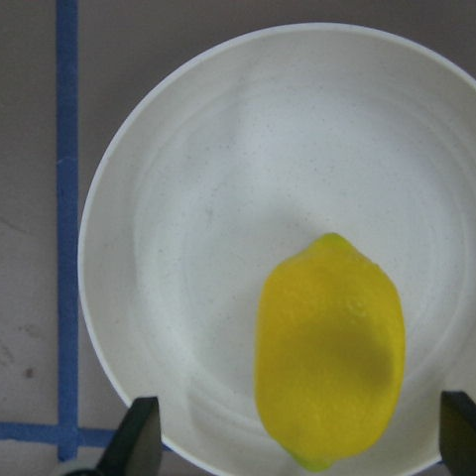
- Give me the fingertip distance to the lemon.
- 2.2 cm
